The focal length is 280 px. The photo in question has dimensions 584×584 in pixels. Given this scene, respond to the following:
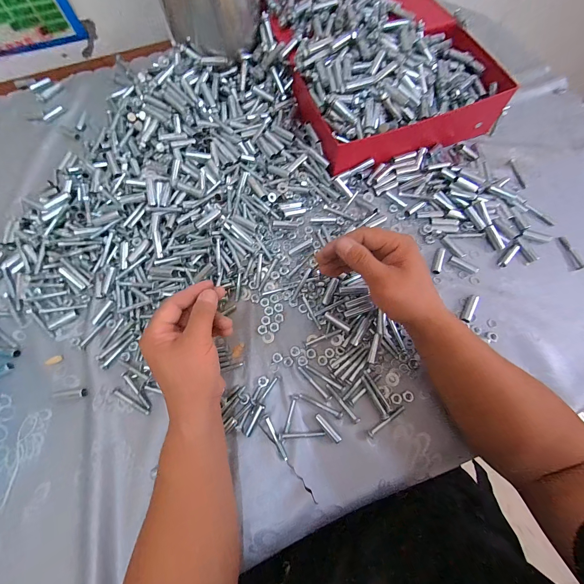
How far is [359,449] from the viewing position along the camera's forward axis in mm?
332

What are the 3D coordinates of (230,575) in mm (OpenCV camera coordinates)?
(-58, 270, 265)

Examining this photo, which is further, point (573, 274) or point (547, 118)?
point (547, 118)

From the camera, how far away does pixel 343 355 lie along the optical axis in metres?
0.365

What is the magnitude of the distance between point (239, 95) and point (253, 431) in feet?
1.775

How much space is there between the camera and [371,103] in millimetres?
390

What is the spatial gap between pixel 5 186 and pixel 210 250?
1.296ft

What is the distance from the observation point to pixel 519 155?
0.462m

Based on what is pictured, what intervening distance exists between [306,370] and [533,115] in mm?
632

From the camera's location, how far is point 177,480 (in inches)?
9.95

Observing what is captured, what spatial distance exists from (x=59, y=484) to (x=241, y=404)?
22.5 cm

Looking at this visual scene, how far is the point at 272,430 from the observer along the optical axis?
0.336m

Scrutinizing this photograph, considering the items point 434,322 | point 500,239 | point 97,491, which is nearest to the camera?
point 434,322

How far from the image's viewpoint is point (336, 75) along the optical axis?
0.408 meters

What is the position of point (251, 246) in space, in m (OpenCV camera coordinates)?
(-0.059, -0.066, 0.398)

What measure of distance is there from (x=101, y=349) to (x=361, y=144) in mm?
466

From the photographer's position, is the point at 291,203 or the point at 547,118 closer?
the point at 291,203

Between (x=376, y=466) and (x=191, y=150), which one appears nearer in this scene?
(x=376, y=466)

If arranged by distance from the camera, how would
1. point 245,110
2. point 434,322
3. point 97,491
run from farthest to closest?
1. point 245,110
2. point 97,491
3. point 434,322

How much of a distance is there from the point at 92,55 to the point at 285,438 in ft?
2.683

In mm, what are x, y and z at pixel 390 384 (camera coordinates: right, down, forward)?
(126, 118, 354)

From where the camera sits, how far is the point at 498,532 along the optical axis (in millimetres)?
293

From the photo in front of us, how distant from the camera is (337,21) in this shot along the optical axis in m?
0.435
